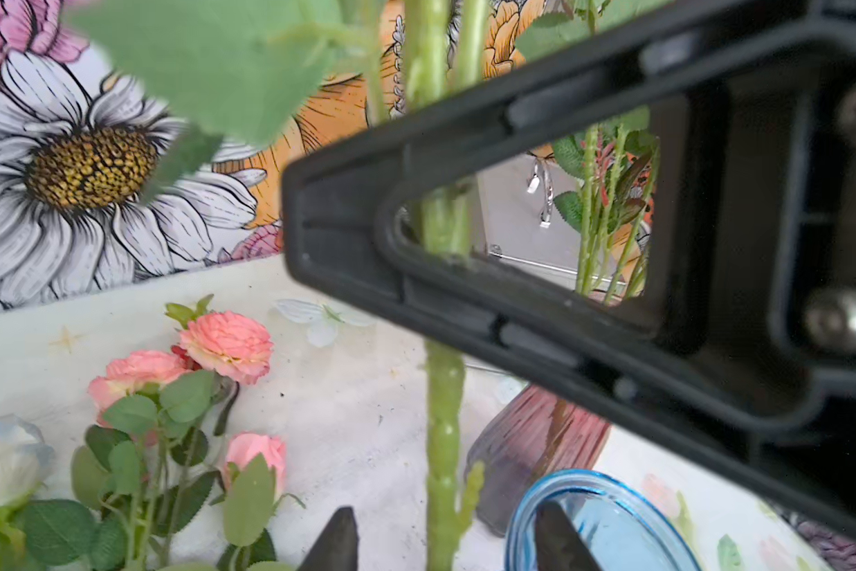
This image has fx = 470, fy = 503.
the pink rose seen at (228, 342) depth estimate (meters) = 0.398
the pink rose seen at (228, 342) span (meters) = 0.073
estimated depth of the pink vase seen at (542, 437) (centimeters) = 38.7
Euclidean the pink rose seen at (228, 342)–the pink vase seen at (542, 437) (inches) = 10.9
